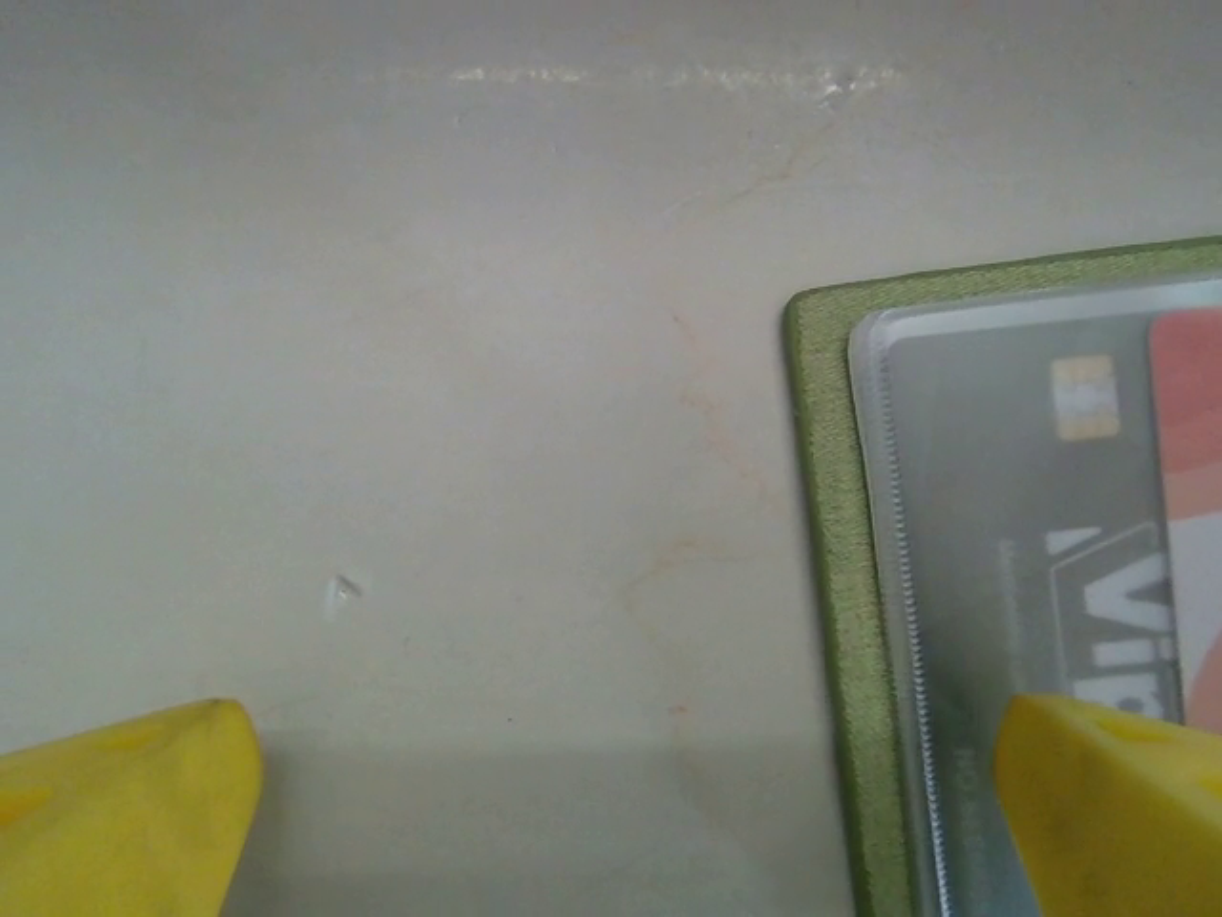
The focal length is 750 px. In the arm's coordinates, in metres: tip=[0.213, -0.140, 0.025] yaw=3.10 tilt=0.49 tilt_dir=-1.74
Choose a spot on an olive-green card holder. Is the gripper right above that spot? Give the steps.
Olive-green card holder: pixel (825, 575)
Going straight down, the gripper lands at: (618, 705)
Error right in the image ≈ 0.030 m
Error up in the image ≈ 0.018 m
Image right, in the arm's axes = (cos(yaw), sin(yaw)) = (cos(3.10), sin(3.10)) = (-0.999, 0.042)
Image up, in the arm's axes = (-sin(yaw), cos(yaw)) = (-0.042, -0.999)
Move = error right * image right + error up * image up = 0.030 * (-0.999, 0.042) + 0.018 * (-0.042, -0.999) = (-0.031, -0.017) m
New position = tip + move = (0.213, -0.140) + (-0.031, -0.017) = (0.182, -0.157) m
Length of the move = sqrt((-0.031)^2 + (-0.017)^2) = 0.035 m
Lined up (within 0.02 m)? 0.035 >= 0.02, so no
